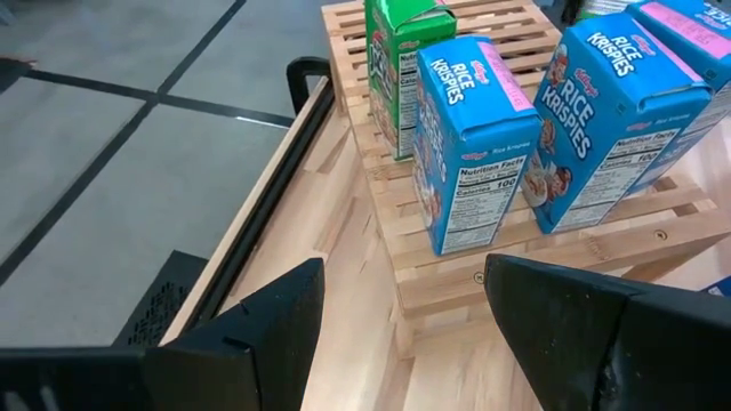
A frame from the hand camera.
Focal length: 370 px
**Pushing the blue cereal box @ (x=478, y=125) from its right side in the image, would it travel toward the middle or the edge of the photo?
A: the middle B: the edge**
A: the middle

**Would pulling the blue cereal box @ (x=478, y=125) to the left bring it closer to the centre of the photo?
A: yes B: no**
A: yes

